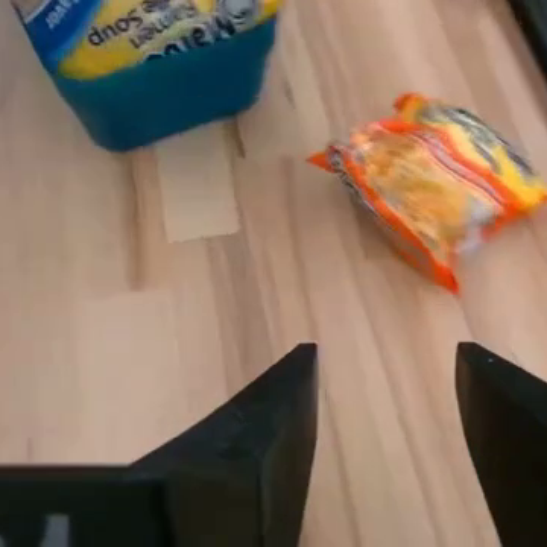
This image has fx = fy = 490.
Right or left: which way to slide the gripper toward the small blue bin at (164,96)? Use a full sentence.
In this image, the small blue bin at (164,96) sits on the gripper's left.
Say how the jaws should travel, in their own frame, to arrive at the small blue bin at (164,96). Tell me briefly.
Go 11.1cm left, 5.4cm up and 19.1cm forward.
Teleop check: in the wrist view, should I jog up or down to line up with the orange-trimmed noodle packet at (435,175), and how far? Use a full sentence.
The gripper-frame vertical offset from the gripper line to the orange-trimmed noodle packet at (435,175) comes out to 1.1cm up.
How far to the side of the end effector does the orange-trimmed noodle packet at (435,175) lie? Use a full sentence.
Taken left-right from the claw, the orange-trimmed noodle packet at (435,175) is located 4.0cm right.
